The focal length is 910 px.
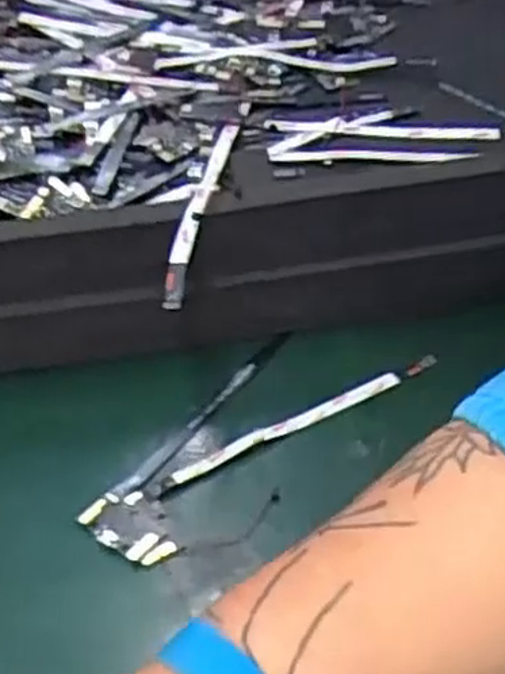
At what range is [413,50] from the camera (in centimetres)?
52.3

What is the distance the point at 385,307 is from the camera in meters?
0.47

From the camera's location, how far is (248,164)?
0.45 metres

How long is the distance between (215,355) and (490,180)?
160mm

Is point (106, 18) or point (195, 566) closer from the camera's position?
point (195, 566)

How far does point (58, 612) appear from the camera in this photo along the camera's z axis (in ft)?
1.24

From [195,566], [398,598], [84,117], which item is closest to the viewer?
[398,598]

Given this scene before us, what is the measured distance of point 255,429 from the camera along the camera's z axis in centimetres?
43.2

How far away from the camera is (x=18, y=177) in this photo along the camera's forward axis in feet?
1.50

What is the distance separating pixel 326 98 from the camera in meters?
0.51

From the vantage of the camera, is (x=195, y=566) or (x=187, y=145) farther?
(x=187, y=145)

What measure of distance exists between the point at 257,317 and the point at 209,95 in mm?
136

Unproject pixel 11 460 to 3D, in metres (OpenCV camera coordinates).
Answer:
(-0.111, 0.057, 0.419)

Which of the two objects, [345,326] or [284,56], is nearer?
[345,326]

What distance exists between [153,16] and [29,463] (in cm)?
29.4

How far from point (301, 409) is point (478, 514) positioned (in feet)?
0.47

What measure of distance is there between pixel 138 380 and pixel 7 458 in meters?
0.07

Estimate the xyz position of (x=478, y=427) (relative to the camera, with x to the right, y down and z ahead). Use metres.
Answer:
(0.087, 0.035, 0.345)

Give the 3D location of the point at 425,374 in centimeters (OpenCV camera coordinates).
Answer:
(8.7, 1.9, 45.2)

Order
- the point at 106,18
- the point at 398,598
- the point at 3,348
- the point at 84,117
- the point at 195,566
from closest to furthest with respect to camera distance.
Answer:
the point at 398,598 → the point at 195,566 → the point at 3,348 → the point at 84,117 → the point at 106,18

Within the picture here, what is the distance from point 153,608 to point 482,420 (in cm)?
15.6

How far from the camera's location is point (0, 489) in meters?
0.41

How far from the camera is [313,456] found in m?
0.42
